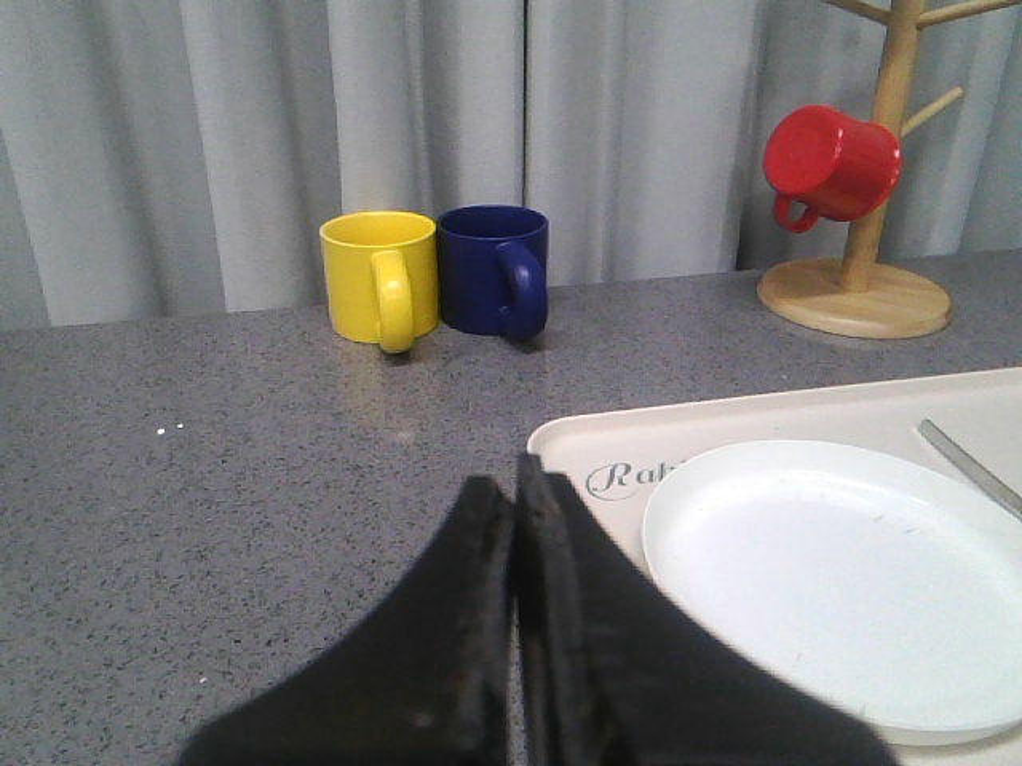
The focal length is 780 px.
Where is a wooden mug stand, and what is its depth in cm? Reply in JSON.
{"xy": [853, 296], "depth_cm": 64.8}
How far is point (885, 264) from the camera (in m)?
0.753
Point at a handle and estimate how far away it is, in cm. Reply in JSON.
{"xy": [388, 262], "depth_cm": 55.9}
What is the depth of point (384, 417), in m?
0.508
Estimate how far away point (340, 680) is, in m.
0.066
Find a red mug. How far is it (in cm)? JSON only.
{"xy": [827, 160], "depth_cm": 53.6}
